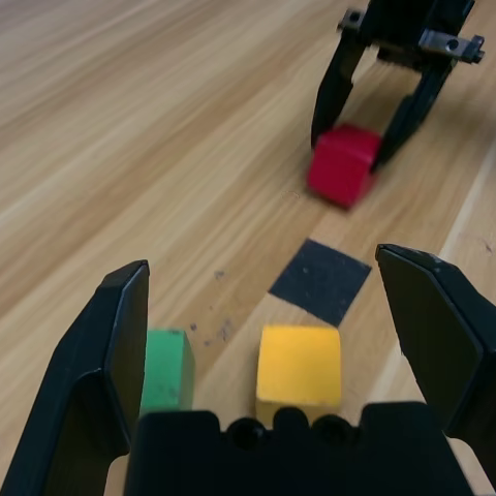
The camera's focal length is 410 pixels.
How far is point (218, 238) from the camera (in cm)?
29.9
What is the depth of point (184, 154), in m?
0.361
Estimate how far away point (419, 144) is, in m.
0.344
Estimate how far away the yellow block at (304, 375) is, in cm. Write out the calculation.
Real size ≈ 3.9 cm
Opposite edges: (256, 375), (341, 375)
Size in the image = 341 - 256 = 85 px
Depth = focal length * real size / size in the image = 410 * 3.9 / 85 = 18.8 cm
